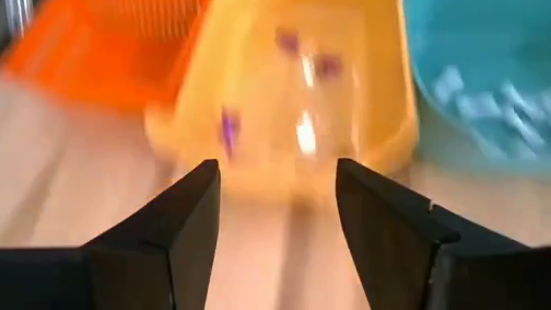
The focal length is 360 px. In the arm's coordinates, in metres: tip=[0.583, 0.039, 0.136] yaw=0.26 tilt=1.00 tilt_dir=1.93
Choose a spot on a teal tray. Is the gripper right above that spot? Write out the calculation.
Teal tray: at (505, 58)
Where the gripper would land: (301, 272)
Gap right in the image: about 0.166 m
Gap up in the image: about 0.143 m
Image right, in the arm's axes = (cos(yaw), sin(yaw)) = (cos(0.26), sin(0.26)) = (0.966, 0.257)
Image up, in the arm's axes = (-sin(yaw), cos(yaw)) = (-0.257, 0.966)
Move = gap right * image right + gap up * image up = 0.166 * (0.966, 0.257) + 0.143 * (-0.257, 0.966) = (0.124, 0.181) m
Goal = tip + move = (0.583, 0.039) + (0.124, 0.181) = (0.707, 0.220) m
Length of the move = sqrt(0.124^2 + 0.181^2) = 0.219 m
Lined up (within 0.02 m)? 0.219 >= 0.02, so no
